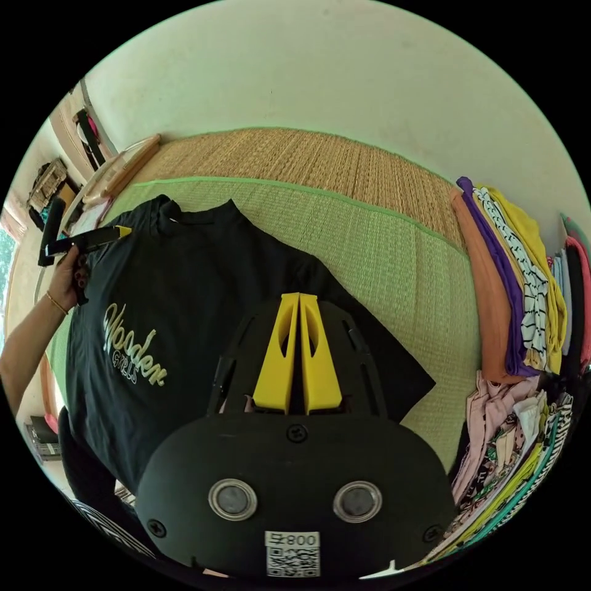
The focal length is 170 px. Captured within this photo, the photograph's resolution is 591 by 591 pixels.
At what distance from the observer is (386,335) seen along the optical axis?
227 millimetres

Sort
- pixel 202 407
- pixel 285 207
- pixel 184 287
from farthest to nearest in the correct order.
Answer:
pixel 285 207, pixel 184 287, pixel 202 407

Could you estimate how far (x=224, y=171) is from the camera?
0.36 meters

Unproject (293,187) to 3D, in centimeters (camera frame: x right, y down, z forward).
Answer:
(-1.1, -24.1, 32.8)

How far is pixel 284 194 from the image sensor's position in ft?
1.06

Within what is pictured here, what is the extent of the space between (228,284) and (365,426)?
0.859ft

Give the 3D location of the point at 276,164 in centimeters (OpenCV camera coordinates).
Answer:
(-5.6, -34.1, 35.7)

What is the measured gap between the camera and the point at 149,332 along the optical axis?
23.9 cm

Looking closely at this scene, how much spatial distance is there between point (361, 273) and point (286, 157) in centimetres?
36.8

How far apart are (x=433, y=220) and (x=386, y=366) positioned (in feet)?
1.18

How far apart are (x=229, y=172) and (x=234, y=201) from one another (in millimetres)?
134

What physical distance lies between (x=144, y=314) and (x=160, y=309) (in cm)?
4.4

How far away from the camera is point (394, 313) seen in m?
0.25

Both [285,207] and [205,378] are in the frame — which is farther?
[285,207]

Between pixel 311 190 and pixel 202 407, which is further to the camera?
pixel 311 190

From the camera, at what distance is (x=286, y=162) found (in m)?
0.36

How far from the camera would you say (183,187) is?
346 mm

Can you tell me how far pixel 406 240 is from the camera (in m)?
0.29

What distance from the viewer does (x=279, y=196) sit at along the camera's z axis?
0.32 m

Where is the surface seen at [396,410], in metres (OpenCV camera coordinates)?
(0.139, 0.156, 0.192)

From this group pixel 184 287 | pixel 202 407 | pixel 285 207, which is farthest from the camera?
pixel 285 207

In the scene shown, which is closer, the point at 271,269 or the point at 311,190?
the point at 271,269

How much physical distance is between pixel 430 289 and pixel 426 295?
0.02 meters
